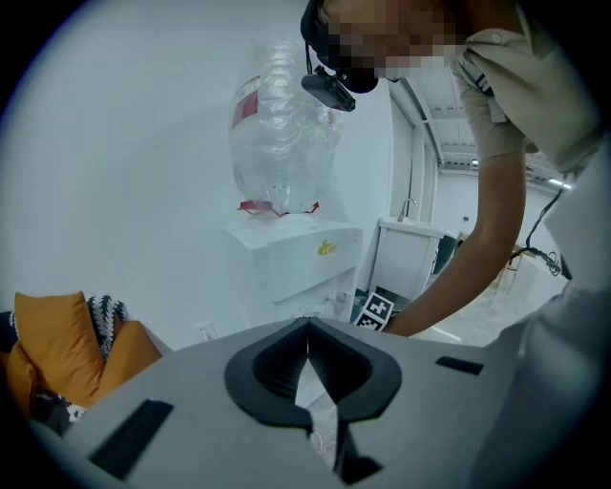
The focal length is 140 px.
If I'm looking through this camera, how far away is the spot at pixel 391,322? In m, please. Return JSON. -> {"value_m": 0.308}
